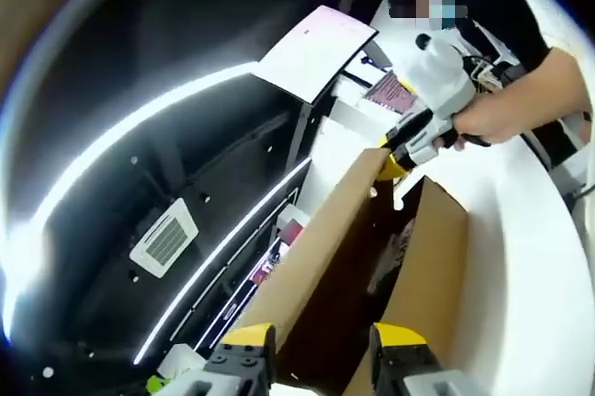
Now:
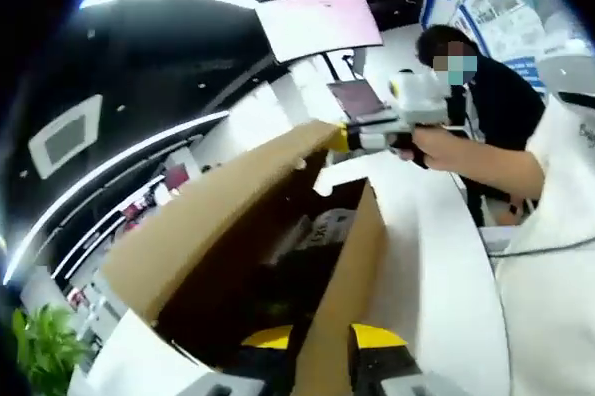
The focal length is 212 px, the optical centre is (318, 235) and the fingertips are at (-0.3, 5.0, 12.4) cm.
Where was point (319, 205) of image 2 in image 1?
[400, 220]
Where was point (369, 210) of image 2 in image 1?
[437, 206]
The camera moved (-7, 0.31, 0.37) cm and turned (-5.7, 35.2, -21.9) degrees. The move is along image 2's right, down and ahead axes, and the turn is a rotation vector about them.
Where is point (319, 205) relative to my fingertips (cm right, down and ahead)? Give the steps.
Match in image 1: (400, 220)
Lens distortion: too large to triangulate
Depth by eye ≈ 34.9 cm
Right of the camera = (x - centre x) * depth / focal length = (319 - 318) * 34.9 / 212 = 0.2 cm
Down from the camera = (y - centre y) * depth / focal length = (205 - 235) * 34.9 / 212 = -4.9 cm
Offset = (right, down, depth) - fingertips = (0.2, -4.9, 34.9) - (-0.3, 5.0, 12.4) = (0.5, -9.9, 22.5) cm
Would closing now pinch that exact spot? no
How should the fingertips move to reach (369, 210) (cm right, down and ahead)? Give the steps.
Match in image 1: (437, 206)
Lens distortion: too large to triangulate
Depth by eye ≈ 26.7 cm
Right of the camera ≈ 6.6 cm
Down from the camera ≈ -3.2 cm
Offset = (right, down, depth) - fingertips = (6.6, -3.2, 26.7) - (-0.3, 5.0, 12.4) = (6.9, -8.2, 14.3) cm
Would closing now pinch that exact spot? no
